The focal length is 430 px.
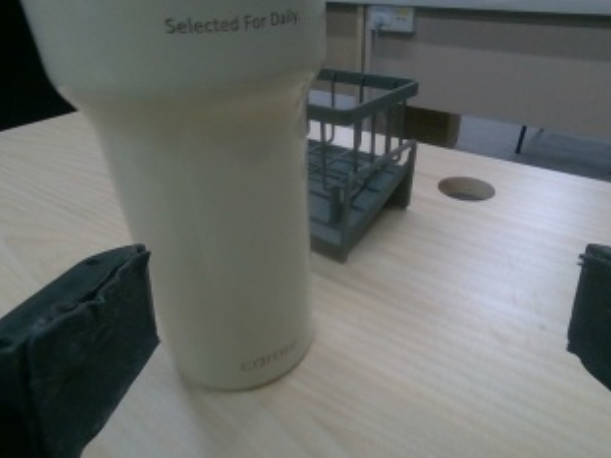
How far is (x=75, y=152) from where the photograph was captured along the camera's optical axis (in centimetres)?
48.6

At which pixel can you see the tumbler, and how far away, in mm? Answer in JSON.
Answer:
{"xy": [209, 189], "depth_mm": 151}

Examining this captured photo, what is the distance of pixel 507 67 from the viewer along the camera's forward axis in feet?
4.605

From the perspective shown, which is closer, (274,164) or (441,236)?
(274,164)

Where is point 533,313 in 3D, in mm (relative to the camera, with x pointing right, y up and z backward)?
(134, -50, -245)

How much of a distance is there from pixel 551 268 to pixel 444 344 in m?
0.109

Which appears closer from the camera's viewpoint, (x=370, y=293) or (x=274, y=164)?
(x=274, y=164)

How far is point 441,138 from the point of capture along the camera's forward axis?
2012mm

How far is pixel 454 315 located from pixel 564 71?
1.396 m

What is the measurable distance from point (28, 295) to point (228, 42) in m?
0.238

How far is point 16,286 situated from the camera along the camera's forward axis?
0.936ft

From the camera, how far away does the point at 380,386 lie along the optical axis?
0.208 metres

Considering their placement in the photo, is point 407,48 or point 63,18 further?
point 407,48

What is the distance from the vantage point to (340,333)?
239 mm

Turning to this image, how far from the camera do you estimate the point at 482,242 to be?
30.8 centimetres

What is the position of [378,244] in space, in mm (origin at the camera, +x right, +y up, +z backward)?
(53, -11, -311)

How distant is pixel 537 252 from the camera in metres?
0.296

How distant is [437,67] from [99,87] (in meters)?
1.620
